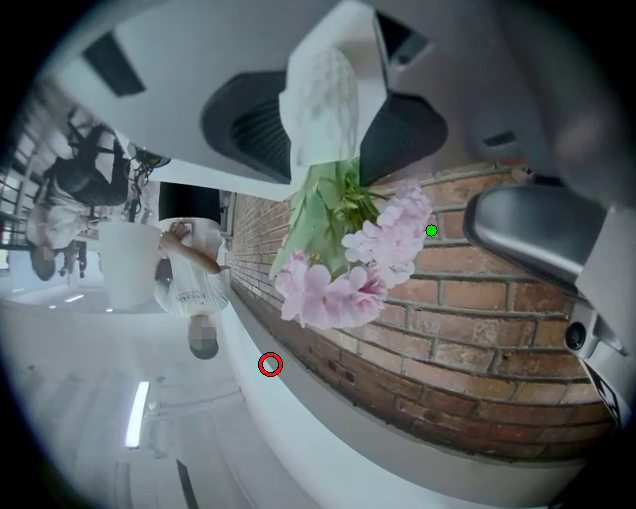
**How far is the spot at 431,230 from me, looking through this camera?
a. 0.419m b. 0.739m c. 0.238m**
c. 0.238m

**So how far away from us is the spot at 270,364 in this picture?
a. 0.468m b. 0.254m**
a. 0.468m

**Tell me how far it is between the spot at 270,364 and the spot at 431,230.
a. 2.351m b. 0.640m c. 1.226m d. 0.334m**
b. 0.640m

